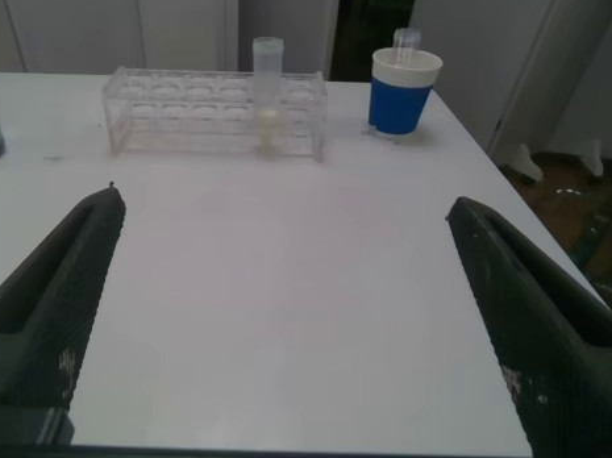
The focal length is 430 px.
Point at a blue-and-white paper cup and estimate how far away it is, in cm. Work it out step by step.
Position in the image: (402, 84)
Opposite edges: (372, 90), (428, 94)
Size in pixels = sqrt((428 - 372)**2 + (94 - 90)**2) = 56 px
True size ~ 6.4 cm
Depth = focal length * true size / size in pixels = 430 * 6.4 / 56 = 49.1 cm
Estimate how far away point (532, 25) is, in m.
1.34
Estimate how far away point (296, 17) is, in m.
1.18
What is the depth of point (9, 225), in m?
0.39
